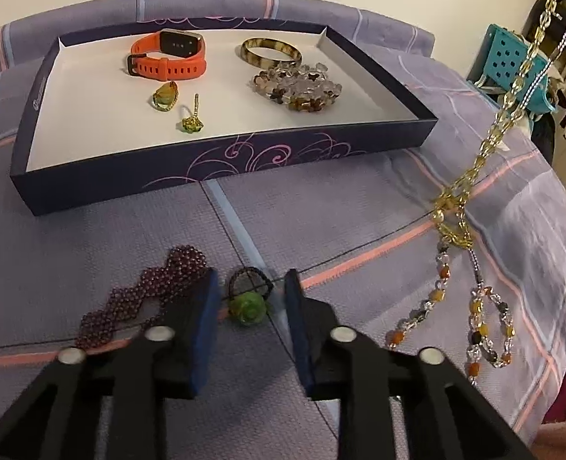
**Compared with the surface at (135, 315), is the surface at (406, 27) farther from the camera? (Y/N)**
Y

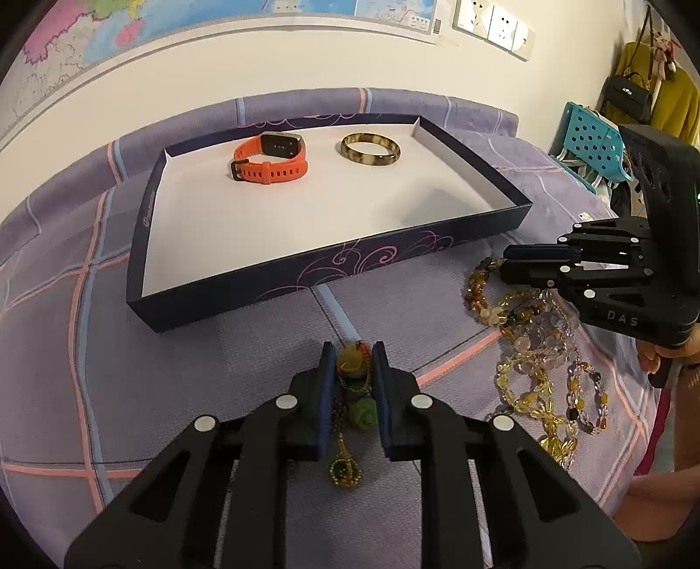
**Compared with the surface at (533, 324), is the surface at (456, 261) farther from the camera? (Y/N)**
Y

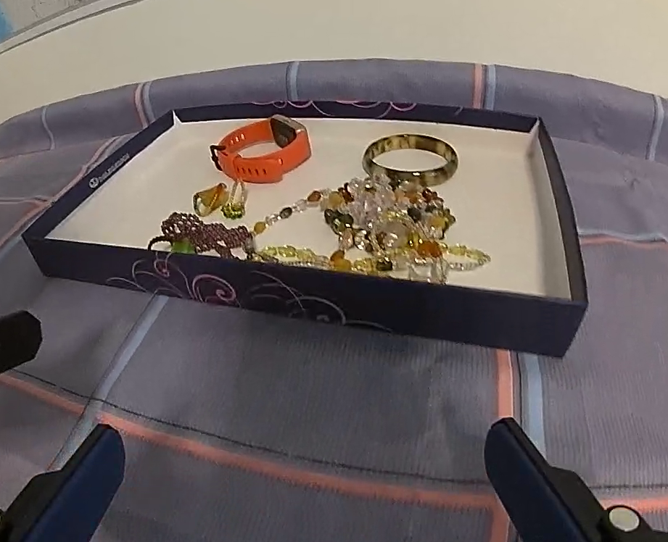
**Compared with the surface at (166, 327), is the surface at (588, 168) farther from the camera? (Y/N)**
Y

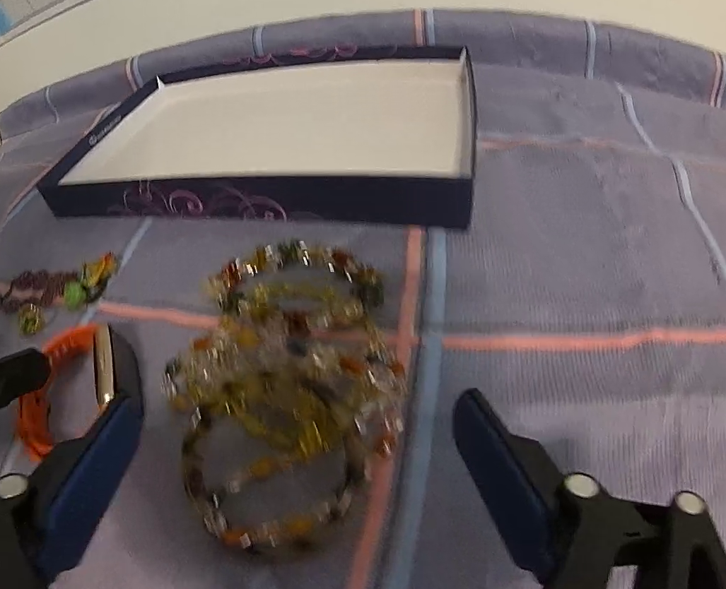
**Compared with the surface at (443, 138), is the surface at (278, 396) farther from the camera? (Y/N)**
N

